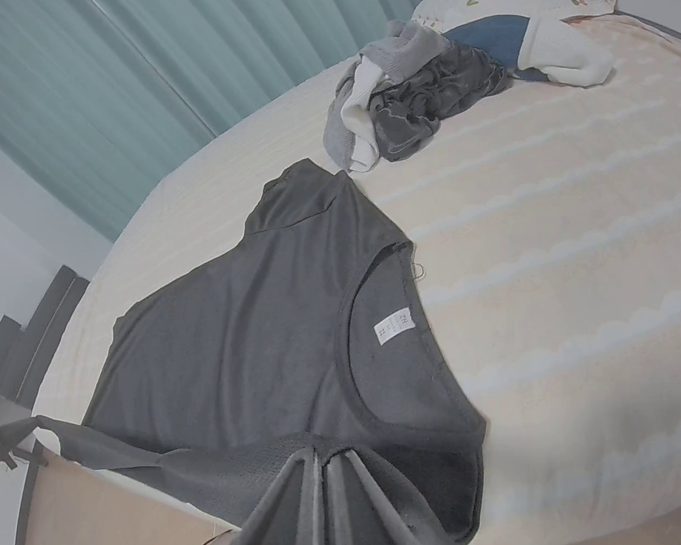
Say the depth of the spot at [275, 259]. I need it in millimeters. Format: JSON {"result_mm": 358}
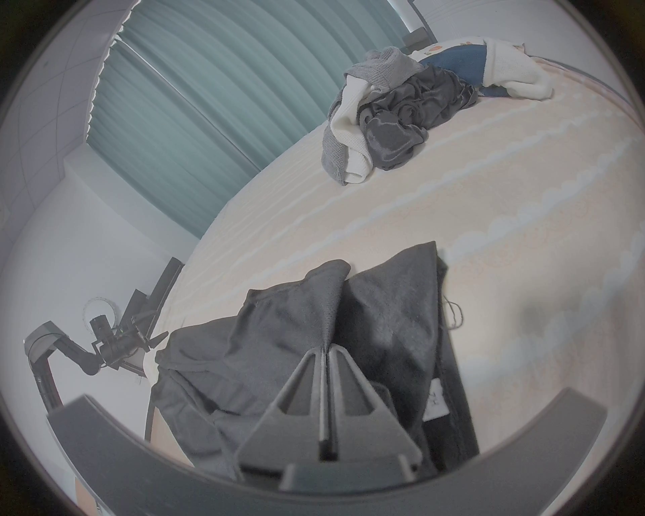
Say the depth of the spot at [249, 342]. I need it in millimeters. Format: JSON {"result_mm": 167}
